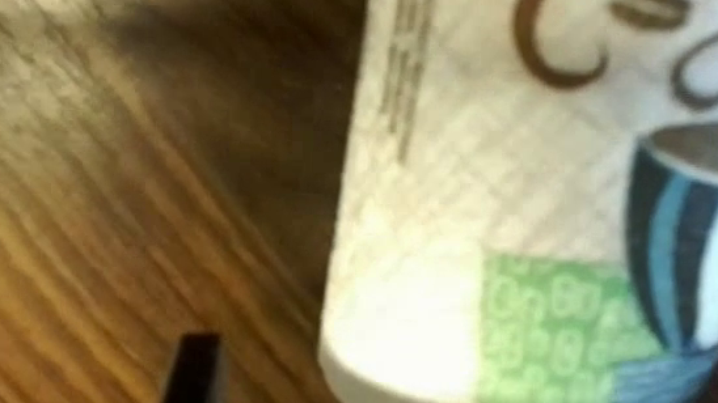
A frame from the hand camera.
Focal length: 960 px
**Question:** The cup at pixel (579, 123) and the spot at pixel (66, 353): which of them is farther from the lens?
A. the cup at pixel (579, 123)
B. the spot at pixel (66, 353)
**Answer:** B. the spot at pixel (66, 353)

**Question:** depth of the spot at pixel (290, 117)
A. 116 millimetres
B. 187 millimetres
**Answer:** B. 187 millimetres

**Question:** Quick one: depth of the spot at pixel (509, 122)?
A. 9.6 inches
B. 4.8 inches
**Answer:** B. 4.8 inches

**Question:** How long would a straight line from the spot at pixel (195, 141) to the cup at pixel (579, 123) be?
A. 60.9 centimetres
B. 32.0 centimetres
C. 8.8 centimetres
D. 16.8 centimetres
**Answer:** C. 8.8 centimetres

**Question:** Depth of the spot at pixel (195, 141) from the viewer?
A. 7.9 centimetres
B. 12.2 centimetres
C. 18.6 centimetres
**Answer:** C. 18.6 centimetres

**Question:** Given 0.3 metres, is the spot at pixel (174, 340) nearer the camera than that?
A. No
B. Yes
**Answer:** B. Yes

